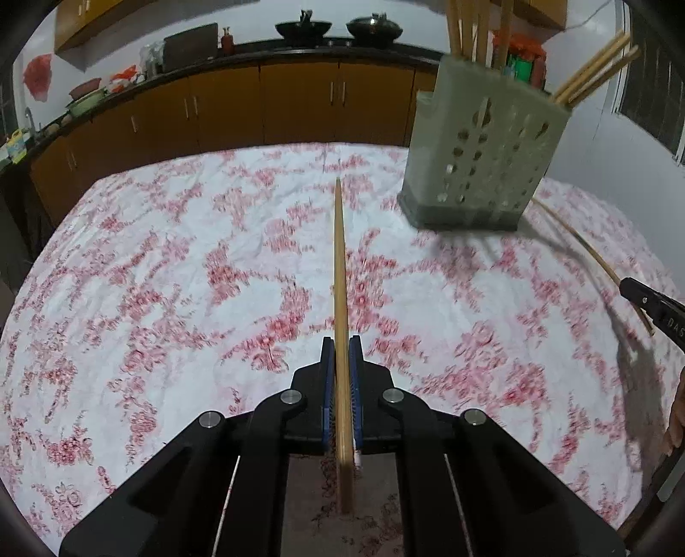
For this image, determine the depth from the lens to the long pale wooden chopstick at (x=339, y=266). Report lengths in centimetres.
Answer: 16.1 cm
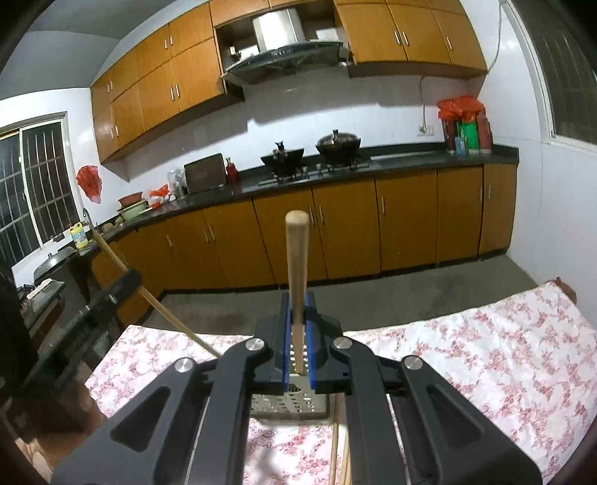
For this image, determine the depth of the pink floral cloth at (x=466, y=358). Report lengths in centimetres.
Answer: 28.0 cm
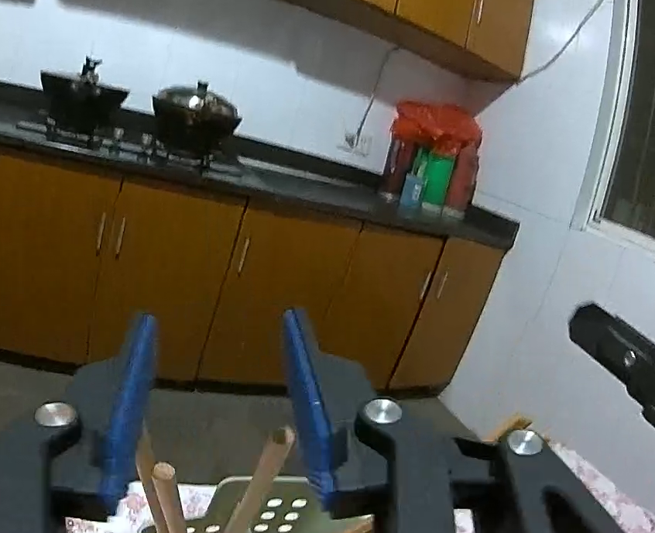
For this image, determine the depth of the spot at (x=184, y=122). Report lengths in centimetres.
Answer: 145.9 cm
